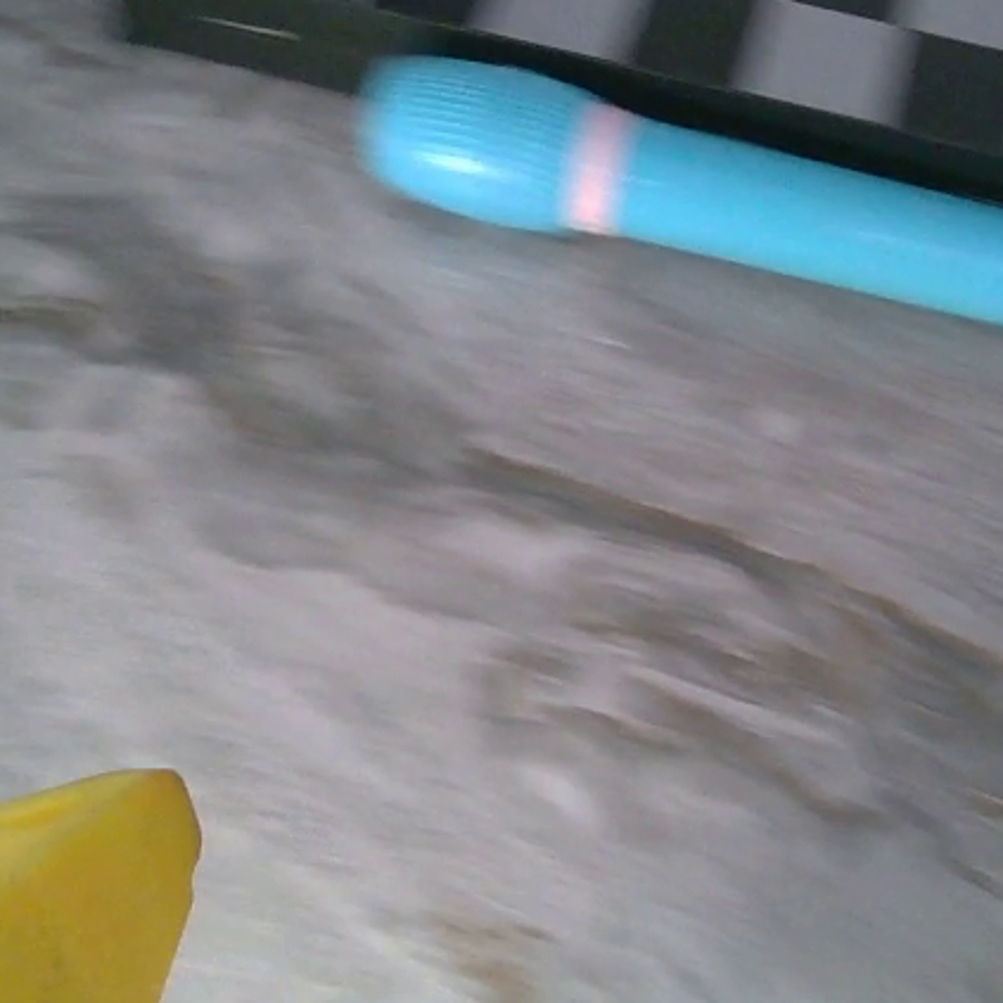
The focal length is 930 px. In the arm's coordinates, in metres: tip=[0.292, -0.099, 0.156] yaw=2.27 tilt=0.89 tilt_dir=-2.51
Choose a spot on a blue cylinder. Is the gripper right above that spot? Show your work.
Blue cylinder: pixel (752, 193)
Where the gripper would land: (608, 866)
Offset right in the image: about 0.036 m
Offset up in the image: about 0.171 m
Image right, in the arm's axes = (cos(yaw), sin(yaw)) = (cos(2.27), sin(2.27)) = (-0.644, 0.765)
Image up, in the arm's axes = (-sin(yaw), cos(yaw)) = (-0.765, -0.644)
Move = offset right * image right + offset up * image up = 0.036 * (-0.644, 0.765) + 0.171 * (-0.765, -0.644) = (-0.154, -0.083) m
Target = tip + move = (0.292, -0.099) + (-0.154, -0.083) = (0.138, -0.182) m
Length of the move = sqrt((-0.154)^2 + (-0.083)^2) = 0.175 m
Lined up (within 0.02 m)? 0.175 >= 0.02, so no
